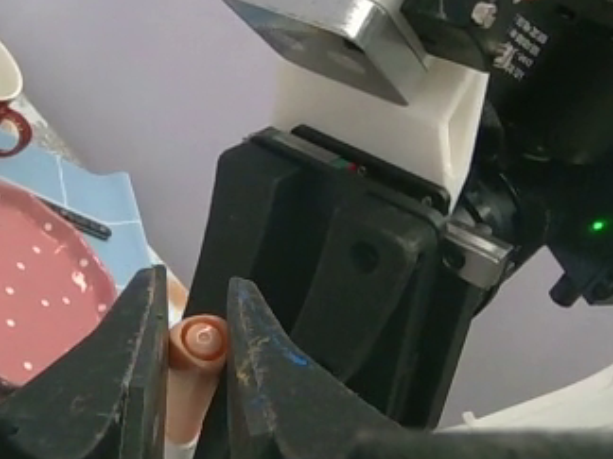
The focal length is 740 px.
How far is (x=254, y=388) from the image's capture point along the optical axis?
0.091 meters

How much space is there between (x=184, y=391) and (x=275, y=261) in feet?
0.217

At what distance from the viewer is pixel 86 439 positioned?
71 mm

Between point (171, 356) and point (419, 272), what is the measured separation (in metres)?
0.067

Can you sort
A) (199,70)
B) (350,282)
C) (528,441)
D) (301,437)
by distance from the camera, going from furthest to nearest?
1. (199,70)
2. (350,282)
3. (301,437)
4. (528,441)

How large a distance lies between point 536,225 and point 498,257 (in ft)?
0.264

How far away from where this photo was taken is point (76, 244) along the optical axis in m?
0.614

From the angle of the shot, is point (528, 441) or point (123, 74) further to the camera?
point (123, 74)

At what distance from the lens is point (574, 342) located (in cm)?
74.1

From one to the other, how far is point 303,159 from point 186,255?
0.615 metres

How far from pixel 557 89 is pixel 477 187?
0.038 m

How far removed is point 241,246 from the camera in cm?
19.7

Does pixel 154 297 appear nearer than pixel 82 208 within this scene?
Yes

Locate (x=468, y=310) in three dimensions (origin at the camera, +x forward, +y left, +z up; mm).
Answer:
(198, -41, -21)

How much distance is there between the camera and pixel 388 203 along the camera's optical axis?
0.185m

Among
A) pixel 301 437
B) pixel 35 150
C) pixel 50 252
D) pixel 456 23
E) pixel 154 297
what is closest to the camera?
pixel 301 437

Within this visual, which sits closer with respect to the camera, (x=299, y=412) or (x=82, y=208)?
(x=299, y=412)

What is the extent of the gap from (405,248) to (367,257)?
0.037 feet

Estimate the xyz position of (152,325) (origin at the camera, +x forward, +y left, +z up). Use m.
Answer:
(0.114, 0.024, -0.015)

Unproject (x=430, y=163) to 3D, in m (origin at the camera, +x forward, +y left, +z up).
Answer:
(0.190, -0.030, 0.017)

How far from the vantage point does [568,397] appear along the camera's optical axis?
1.650ft

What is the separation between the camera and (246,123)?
2.456 ft

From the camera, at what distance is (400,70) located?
17.1 centimetres
